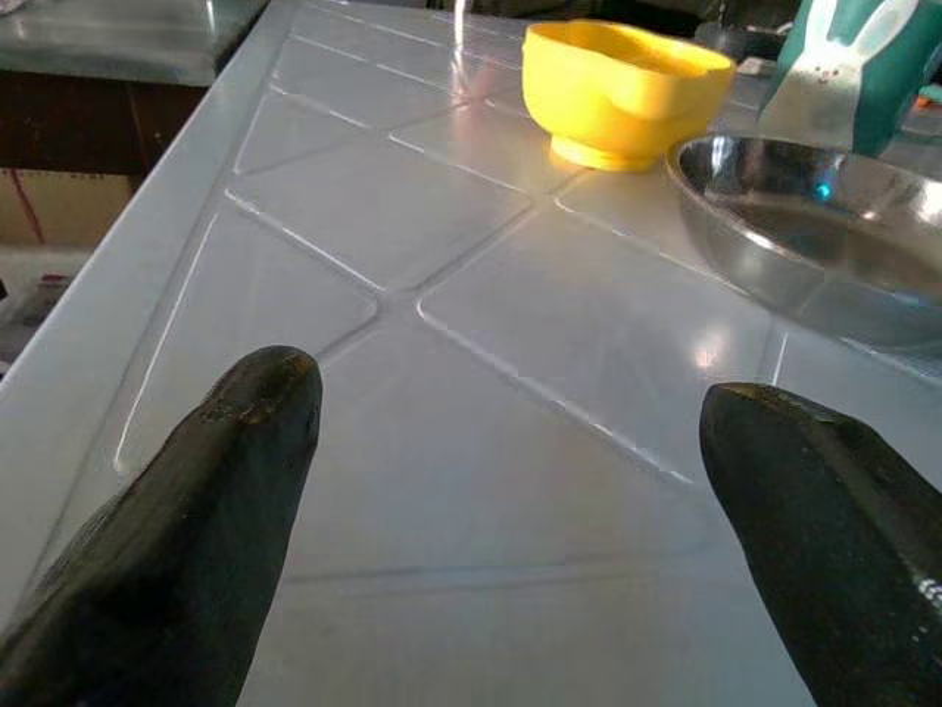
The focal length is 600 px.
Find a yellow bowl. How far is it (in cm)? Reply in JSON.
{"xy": [620, 92], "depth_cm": 26.0}
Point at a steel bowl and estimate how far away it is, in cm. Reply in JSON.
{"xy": [869, 214], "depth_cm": 27.4}
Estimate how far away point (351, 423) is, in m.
0.14
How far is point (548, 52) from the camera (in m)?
0.28
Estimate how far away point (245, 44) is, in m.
0.45
